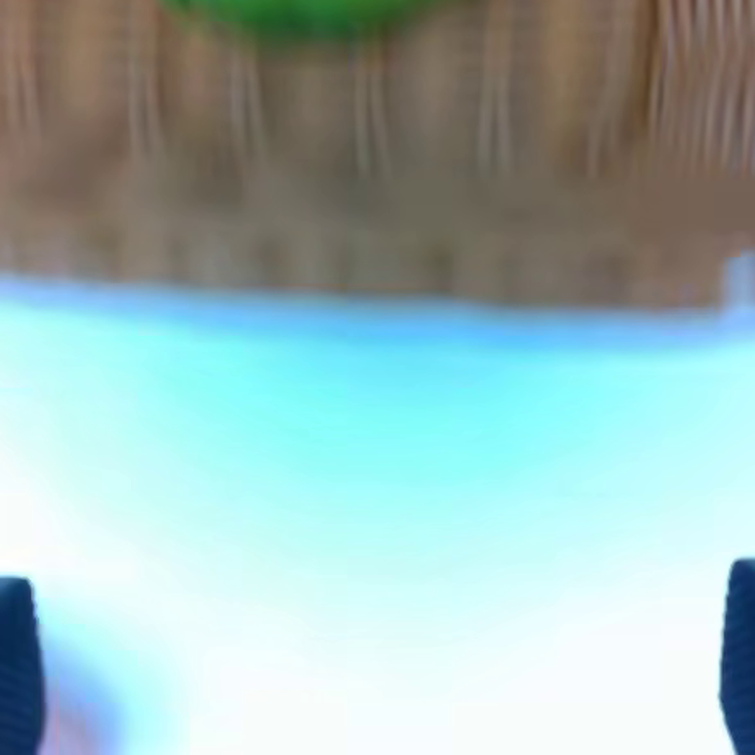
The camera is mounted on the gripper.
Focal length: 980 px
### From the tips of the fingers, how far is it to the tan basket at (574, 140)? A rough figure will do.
Approximately 14cm.

